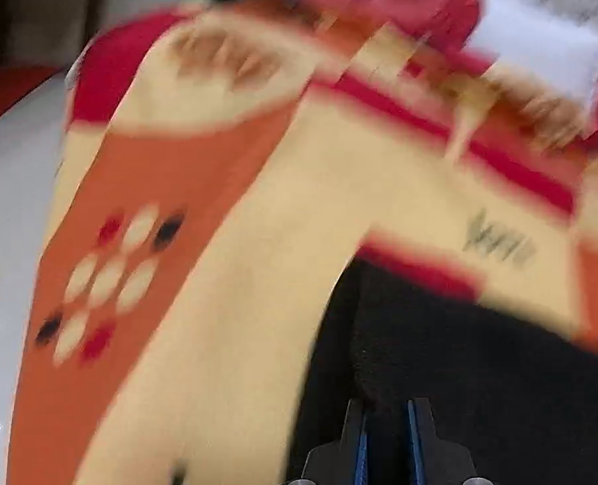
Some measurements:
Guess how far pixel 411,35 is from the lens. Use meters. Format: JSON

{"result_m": 0.746}

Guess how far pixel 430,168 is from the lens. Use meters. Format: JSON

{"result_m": 0.297}

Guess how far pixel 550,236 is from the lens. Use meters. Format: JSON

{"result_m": 0.279}

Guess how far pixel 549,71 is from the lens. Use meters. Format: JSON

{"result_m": 0.691}

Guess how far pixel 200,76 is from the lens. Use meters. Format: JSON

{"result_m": 0.420}

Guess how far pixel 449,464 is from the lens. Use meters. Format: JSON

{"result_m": 0.075}

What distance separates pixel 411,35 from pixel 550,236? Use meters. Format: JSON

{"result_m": 0.629}

